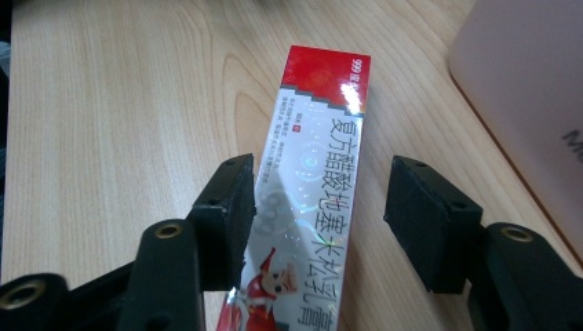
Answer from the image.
> Give the depth of the surface at (269,224) relative to the camera.
11.1 centimeters.
> How far is the surface at (298,259) from me, looking through this camera?
10.6 centimeters.
> Please tell me the depth of the surface at (25,33) as seen from the camera.
18.5 centimeters.
> The surface at (345,128) further away than the surface at (170,47)? Answer yes or no.
No.
> I want to know how far the surface at (558,148) is from the camera.
11.2 centimeters.
